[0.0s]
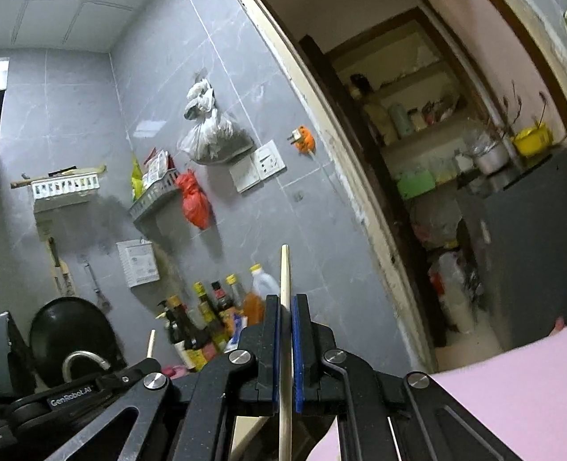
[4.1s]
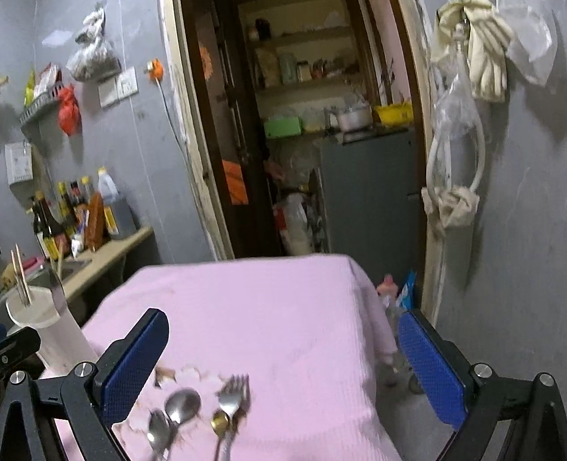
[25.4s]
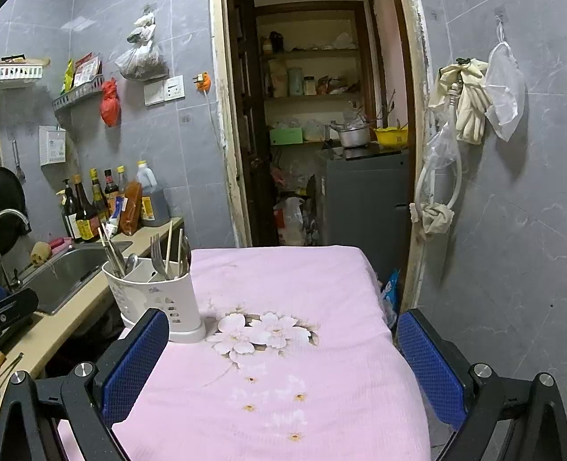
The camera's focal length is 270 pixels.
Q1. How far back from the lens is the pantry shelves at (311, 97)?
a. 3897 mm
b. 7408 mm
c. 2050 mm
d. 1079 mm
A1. c.

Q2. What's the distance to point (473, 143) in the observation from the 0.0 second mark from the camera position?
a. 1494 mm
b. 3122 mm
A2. a.

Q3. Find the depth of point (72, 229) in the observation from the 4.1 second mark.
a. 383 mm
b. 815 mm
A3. b.

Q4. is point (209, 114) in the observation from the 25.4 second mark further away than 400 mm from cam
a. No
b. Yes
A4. b.

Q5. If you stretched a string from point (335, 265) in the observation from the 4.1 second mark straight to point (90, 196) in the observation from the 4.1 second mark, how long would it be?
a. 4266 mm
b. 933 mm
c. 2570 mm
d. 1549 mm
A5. b.

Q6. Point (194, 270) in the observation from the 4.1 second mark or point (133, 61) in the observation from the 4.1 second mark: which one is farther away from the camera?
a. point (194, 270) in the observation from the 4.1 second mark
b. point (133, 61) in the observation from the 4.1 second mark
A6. b.

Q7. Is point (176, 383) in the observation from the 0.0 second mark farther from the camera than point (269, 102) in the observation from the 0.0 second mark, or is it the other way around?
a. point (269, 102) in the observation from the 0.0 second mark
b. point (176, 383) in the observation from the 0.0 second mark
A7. a.

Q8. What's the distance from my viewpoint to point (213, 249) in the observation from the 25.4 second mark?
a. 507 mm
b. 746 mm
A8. b.

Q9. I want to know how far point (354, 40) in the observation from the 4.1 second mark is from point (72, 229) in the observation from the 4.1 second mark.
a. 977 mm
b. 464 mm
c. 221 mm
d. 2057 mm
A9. d.

